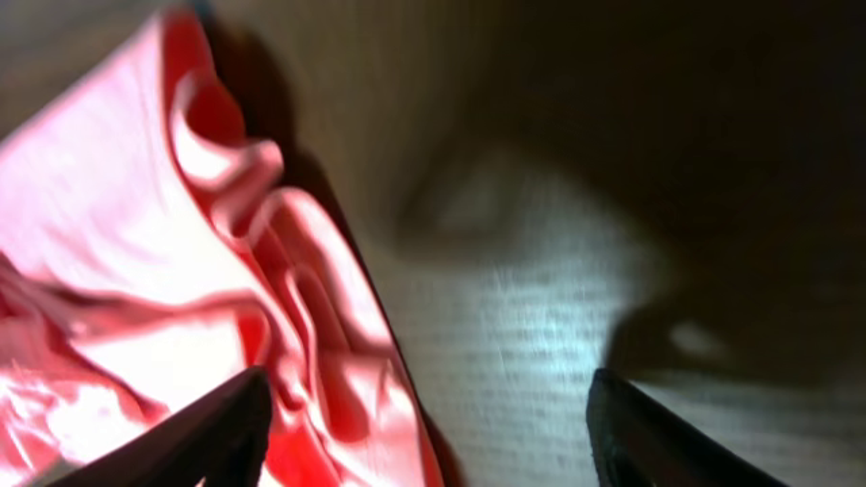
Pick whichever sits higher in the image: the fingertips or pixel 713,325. pixel 713,325
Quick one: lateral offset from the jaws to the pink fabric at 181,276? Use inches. left by 3.2
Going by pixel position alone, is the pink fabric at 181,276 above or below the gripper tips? above
